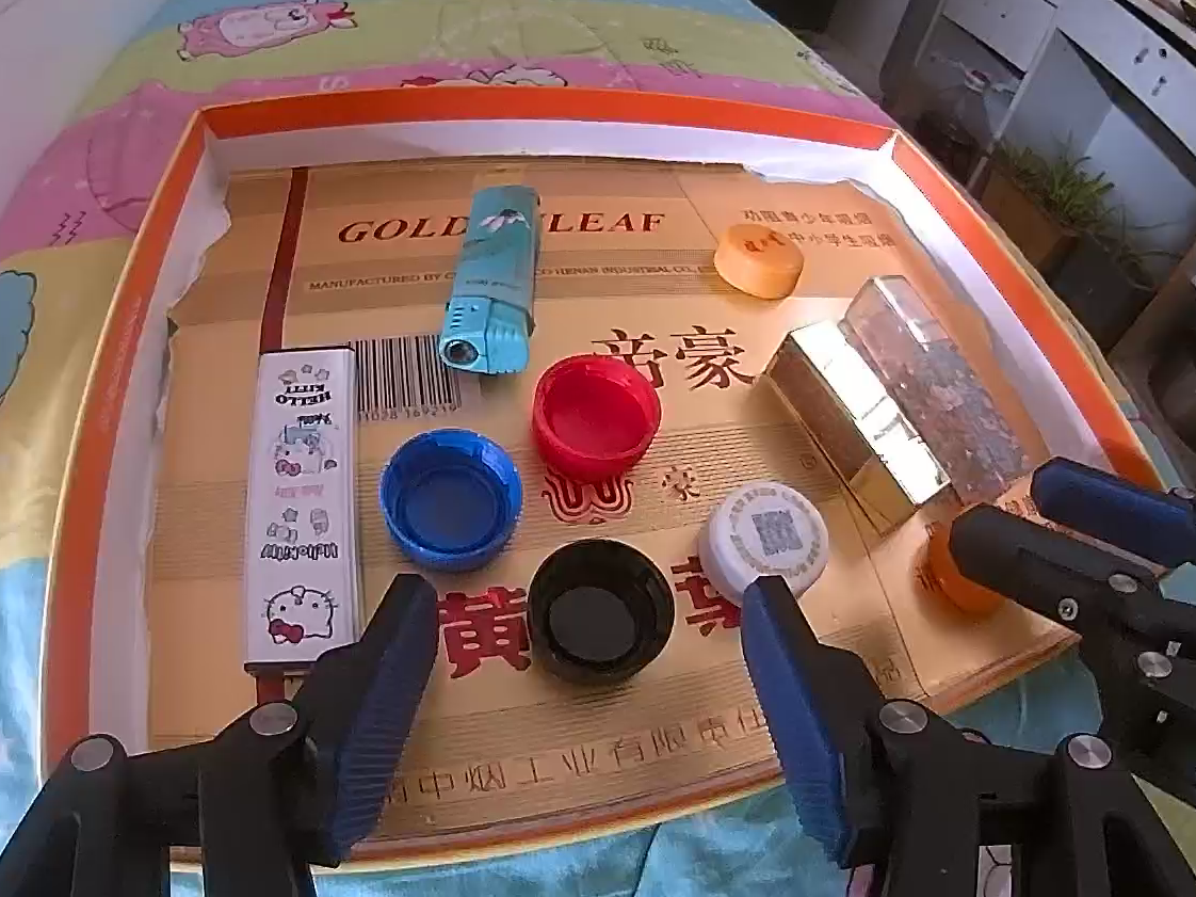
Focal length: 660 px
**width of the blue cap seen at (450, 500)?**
31mm

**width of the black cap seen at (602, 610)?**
30mm

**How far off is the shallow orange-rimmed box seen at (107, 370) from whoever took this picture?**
120mm

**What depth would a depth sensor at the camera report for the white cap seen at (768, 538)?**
143mm

